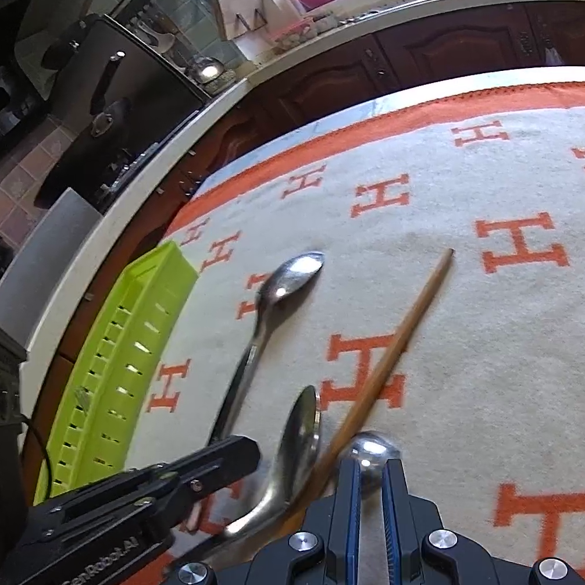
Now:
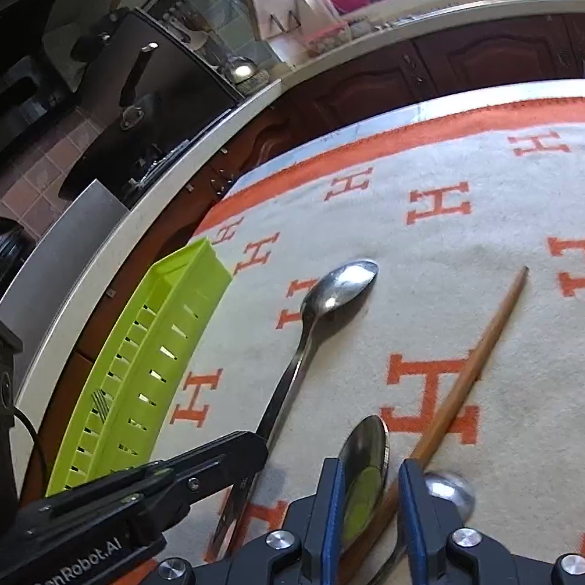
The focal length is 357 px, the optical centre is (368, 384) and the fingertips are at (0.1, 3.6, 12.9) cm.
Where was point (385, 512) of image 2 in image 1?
[323, 469]
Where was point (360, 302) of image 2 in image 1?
[307, 290]
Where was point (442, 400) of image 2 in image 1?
[373, 371]
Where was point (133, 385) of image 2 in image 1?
[112, 380]
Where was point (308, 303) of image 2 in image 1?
[262, 294]
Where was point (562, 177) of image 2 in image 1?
[497, 163]
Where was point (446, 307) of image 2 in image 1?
[380, 290]
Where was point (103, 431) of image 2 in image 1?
[87, 425]
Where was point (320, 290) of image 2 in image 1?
[272, 281]
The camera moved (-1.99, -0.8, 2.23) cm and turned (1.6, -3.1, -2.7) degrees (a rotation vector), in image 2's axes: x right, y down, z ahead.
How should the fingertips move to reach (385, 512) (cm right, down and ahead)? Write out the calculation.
Match in image 1: (323, 469)
Lens distortion: small
Corrected for the turn = (323, 469) rotated by (-1.6, 3.1, 2.7) degrees = (338, 477)
Shift in x = 338 - 385 = -47 px
Pixels from centre = 338 - 368 = -30 px
Depth = (focal length * move right - pixels from centre * move ahead) / shift = (357 * (-1.99) - (-30) * 2.23) / (-47) = (-710.43 - (-66.9)) / (-47) = -643.53 / (-47) = 13.7 cm
Right of the camera ~ 0.7 cm
Down from the camera ~ 5.1 cm
Offset = (right, down, depth) - fingertips = (0.7, 5.1, 13.7) - (0.1, 3.6, 12.9) = (0.6, 1.5, 0.8) cm
Would the fingertips close on that exact spot? maybe
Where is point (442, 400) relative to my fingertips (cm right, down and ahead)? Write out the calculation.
Match in image 1: (373, 371)
Lens distortion: small
Corrected for the turn = (373, 371) rotated by (-1.6, 3.1, 2.7) degrees = (393, 382)
Shift in x = 393 - 442 = -49 px
Pixels from centre = 393 - 368 = 25 px
Depth = (focal length * move right - pixels from centre * move ahead) / shift = (357 * (-1.99) - 25 * 2.23) / (-49) = (-710.43 - 55.75) / (-49) = -766.18 / (-49) = 15.6 cm
Right of the camera = (x - centre x) * depth / focal length = (442 - 368) * 15.6 / 357 = 3.2 cm
Down from the camera = (y - centre y) * depth / focal length = (400 - 384) * 15.6 / 357 = 0.7 cm
Offset = (right, down, depth) - fingertips = (3.2, 0.7, 15.6) - (0.1, 3.6, 12.9) = (3.1, -2.9, 2.7) cm
Would the fingertips close on that exact spot? no
